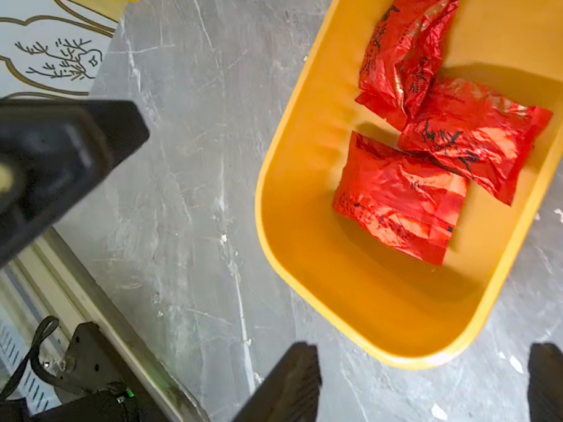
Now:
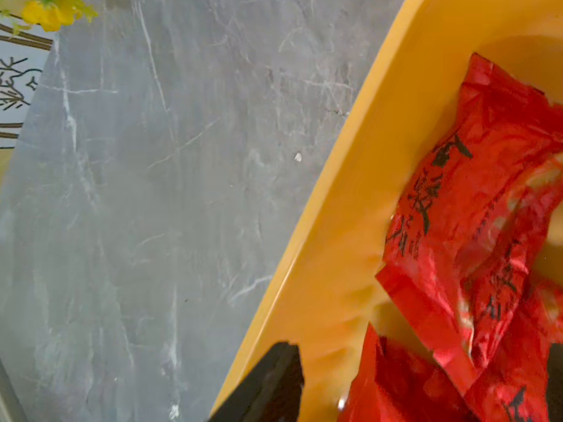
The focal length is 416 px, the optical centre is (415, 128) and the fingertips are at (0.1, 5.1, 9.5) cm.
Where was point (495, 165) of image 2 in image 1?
[410, 12]
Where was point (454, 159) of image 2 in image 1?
[392, 15]
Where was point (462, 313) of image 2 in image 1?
[398, 87]
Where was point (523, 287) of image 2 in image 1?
[430, 80]
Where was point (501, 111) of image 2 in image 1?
out of view
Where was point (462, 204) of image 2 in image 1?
[395, 31]
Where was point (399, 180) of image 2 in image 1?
[365, 38]
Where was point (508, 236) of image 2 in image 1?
[419, 47]
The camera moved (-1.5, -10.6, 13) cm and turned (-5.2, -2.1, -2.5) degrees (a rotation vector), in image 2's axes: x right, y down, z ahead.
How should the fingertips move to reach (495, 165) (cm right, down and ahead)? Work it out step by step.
Match in image 1: (410, 12)
Lens distortion: small, but non-square pixels can throw off triangulation
Depth by eye ≈ 13.3 cm
Right of the camera = (x - centre x) · depth / focal length = (495 - 415) · 13.3 / 416 = 2.6 cm
Down from the camera = (y - centre y) · depth / focal length = (165 - 128) · 13.3 / 416 = 1.2 cm
From the fingertips = (right, down, depth) - fingertips = (2.6, 1.2, 13.3) - (0.1, 5.1, 9.5) = (2.5, -3.9, 3.8) cm
Is that point where the fingertips would close? no
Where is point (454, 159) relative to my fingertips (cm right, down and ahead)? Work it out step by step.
Match in image 1: (392, 15)
Lens distortion: small, but non-square pixels can throw off triangulation
Depth by eye ≈ 14.0 cm
Right of the camera = (x - centre x) · depth / focal length = (454 - 415) · 14.0 / 416 = 1.3 cm
Down from the camera = (y - centre y) · depth / focal length = (159 - 128) · 14.0 / 416 = 1.0 cm
From the fingertips = (right, down, depth) - fingertips = (1.3, 1.0, 14.0) - (0.1, 5.1, 9.5) = (1.2, -4.1, 4.5) cm
Is that point where the fingertips would close? no
